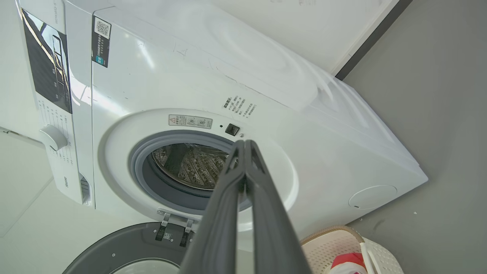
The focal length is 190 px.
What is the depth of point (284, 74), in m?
0.433
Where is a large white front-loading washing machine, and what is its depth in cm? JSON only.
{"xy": [164, 83], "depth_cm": 28.8}
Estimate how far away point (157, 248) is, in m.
0.538
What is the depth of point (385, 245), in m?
0.468
